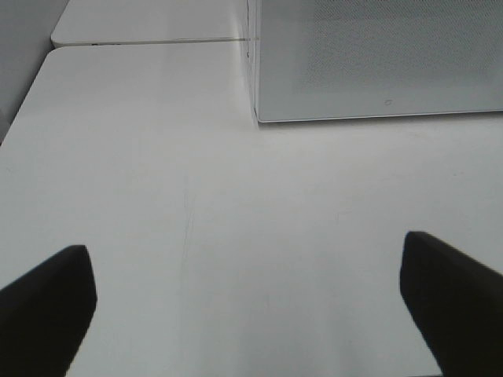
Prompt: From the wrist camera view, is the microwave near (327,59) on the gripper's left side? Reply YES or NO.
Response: NO.

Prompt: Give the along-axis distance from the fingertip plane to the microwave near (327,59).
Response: 37.6 cm.

